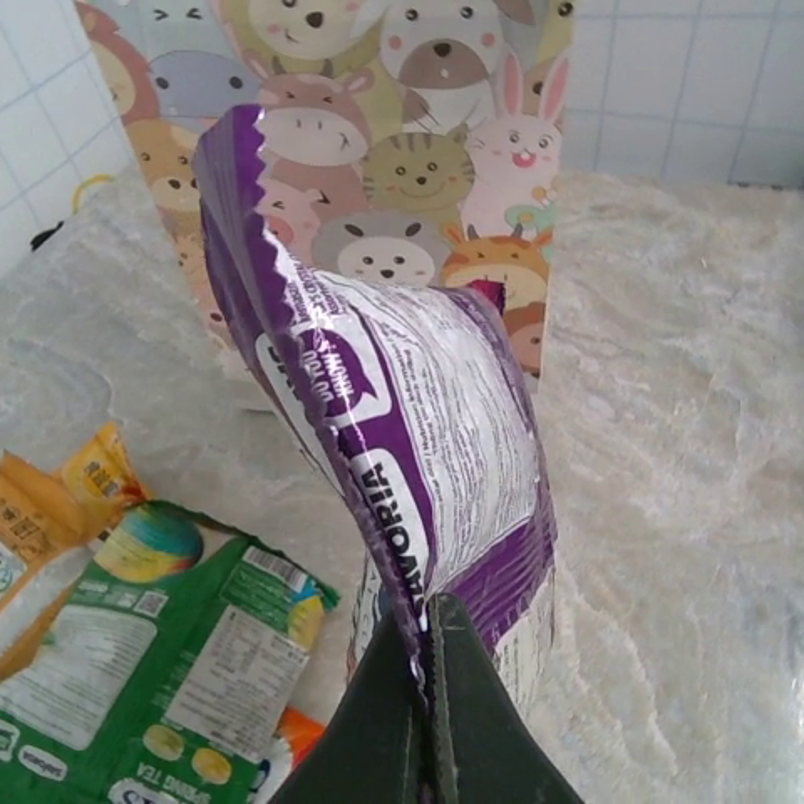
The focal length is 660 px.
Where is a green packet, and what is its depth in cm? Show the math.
Location: (153, 694)
Edge pixels: (49, 632), (263, 755)
Size in the image = √((263 − 49)² + (755 − 632)²) = 247 px
True size ≈ 11.8 cm
Distance = focal length × true size ÷ size in the image = 660 × 11.8 ÷ 247 = 31.5 cm
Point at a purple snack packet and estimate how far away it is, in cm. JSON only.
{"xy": [394, 381], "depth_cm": 8.1}
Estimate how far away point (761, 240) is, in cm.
54.8
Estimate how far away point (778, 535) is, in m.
0.37
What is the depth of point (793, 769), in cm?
29.8
